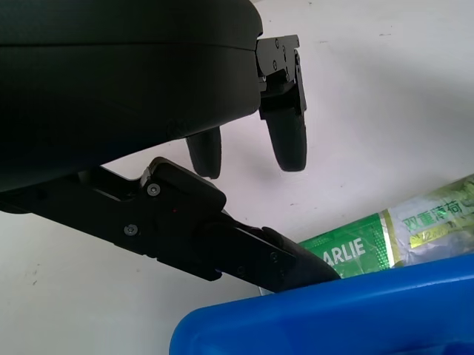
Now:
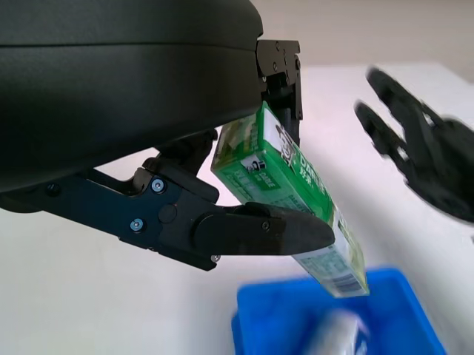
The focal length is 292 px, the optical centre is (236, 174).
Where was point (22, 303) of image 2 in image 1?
out of view
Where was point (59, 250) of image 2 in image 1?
out of view
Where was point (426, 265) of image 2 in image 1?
out of view
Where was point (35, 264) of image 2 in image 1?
out of view
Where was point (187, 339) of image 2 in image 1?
out of view
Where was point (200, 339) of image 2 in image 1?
out of view
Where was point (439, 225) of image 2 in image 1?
out of view
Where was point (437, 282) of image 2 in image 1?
out of view
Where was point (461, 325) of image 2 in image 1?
out of view
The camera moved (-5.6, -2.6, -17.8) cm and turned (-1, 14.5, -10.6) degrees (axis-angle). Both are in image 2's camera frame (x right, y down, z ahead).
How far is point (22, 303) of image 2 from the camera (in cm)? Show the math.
In image 1: out of view, so can't triangulate
Depth: about 30.8 cm
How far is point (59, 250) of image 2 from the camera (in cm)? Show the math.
In image 1: out of view, so can't triangulate
Depth: about 34.0 cm
